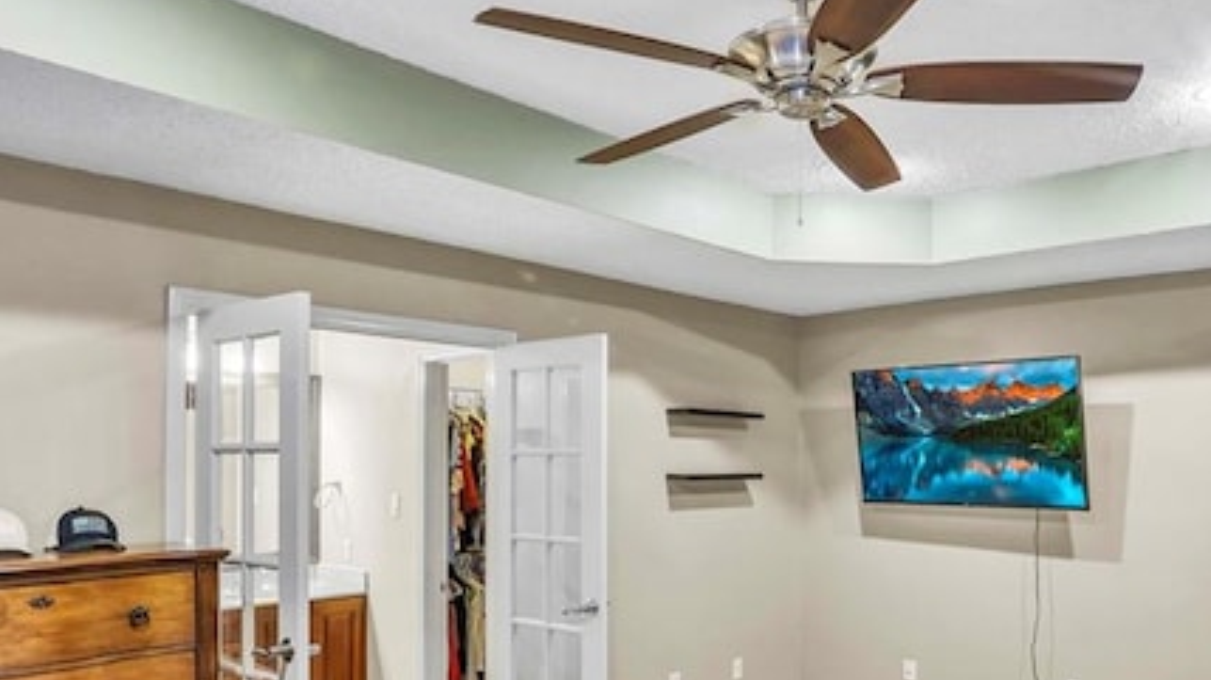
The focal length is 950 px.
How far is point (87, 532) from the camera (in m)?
2.51
